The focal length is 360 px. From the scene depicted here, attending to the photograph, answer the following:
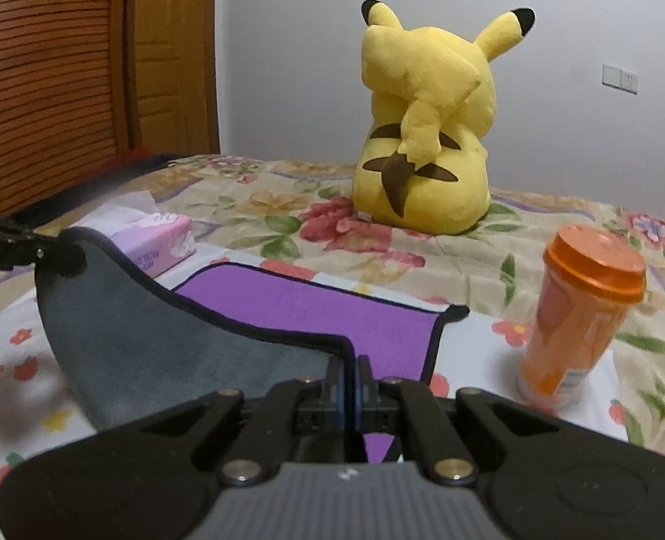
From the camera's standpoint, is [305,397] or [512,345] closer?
[305,397]

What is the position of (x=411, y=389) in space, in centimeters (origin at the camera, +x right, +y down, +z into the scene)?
(2.1, 3.2, 9.2)

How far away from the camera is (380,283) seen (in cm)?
44.3

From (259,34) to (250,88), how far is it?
0.30 meters

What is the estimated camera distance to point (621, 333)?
12.82 inches

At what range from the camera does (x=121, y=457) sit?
0.05 meters

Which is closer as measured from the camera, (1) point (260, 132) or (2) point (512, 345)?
(2) point (512, 345)

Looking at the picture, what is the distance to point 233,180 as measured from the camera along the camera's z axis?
2.713ft

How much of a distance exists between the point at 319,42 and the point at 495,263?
4.779ft

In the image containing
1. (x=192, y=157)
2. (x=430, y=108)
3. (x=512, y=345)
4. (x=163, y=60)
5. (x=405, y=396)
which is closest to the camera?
(x=405, y=396)

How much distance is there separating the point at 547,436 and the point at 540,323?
206 millimetres

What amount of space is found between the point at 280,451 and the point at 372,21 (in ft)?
2.53

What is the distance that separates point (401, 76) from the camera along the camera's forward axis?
18.50 inches

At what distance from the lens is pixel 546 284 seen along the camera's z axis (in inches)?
8.83

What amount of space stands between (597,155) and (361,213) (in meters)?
1.23

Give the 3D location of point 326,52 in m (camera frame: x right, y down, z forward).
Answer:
(-0.040, -1.007, 1.455)

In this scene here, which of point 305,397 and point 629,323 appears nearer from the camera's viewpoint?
point 305,397

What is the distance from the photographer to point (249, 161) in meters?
0.96

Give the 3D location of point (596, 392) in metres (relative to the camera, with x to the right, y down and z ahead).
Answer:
(0.234, 0.108, 0.244)

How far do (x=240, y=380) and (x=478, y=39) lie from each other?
66.6 cm

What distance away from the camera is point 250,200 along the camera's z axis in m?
0.74

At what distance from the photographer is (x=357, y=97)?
1504 mm

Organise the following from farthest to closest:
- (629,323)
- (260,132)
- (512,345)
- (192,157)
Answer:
(260,132) → (192,157) → (629,323) → (512,345)
